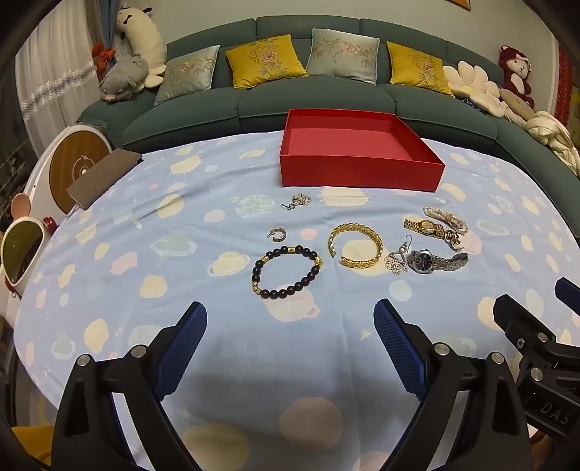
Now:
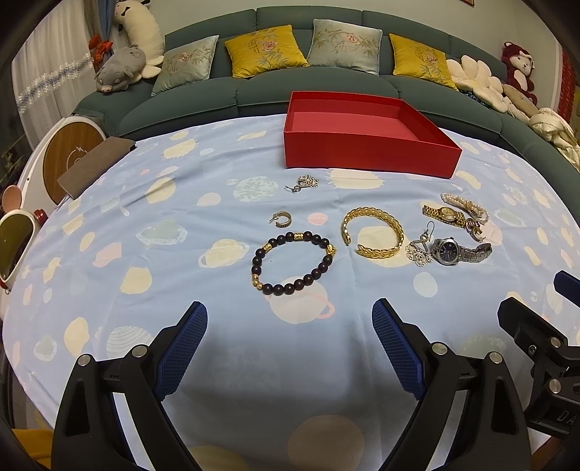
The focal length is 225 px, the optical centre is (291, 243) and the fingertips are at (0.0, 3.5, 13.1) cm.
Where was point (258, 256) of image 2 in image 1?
[257, 266]
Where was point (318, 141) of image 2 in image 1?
[311, 163]
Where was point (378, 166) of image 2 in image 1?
[366, 183]
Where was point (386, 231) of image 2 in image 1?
[368, 244]
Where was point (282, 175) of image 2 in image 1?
[279, 193]
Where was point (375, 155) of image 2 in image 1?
[363, 173]
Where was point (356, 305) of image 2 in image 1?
[339, 307]
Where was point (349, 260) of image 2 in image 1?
[333, 270]
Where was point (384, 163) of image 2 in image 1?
[372, 180]
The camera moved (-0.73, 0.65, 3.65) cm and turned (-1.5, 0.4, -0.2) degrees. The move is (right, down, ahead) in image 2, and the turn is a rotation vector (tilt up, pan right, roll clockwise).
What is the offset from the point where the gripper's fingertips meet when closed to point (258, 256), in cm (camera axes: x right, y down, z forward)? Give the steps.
Match in image 1: (257, 266)
Lens distortion: small
Without the rotation = (257, 266) rotated by (1.5, -0.4, 0.2) degrees = (255, 260)
Shift in y = 260 - 256 = 4 px, too small to triangulate
Depth by eye ≈ 18.5 cm
Right of the camera = (x - centre x) * depth / focal length = (258 - 291) * 18.5 / 225 = -2.7 cm
Down from the camera = (y - centre y) * depth / focal length = (256 - 243) * 18.5 / 225 = 1.1 cm
Offset = (right, down, depth) - fingertips = (-2.7, 1.1, 18.5) - (0.0, 3.5, 13.1) = (-2.7, -2.4, 5.4) cm
Would the fingertips close on that exact spot? no
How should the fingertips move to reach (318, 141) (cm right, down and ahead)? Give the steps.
Match in image 1: (311, 163)
Lens distortion: too large to triangulate
Depth by eye ≈ 23.8 cm
Right of the camera ≈ 3.1 cm
Down from the camera ≈ -11.8 cm
Offset = (right, down, depth) - fingertips = (3.1, -11.8, 23.8) - (0.0, 3.5, 13.1) = (3.1, -15.3, 10.7) cm
Would the fingertips close on that exact spot? no
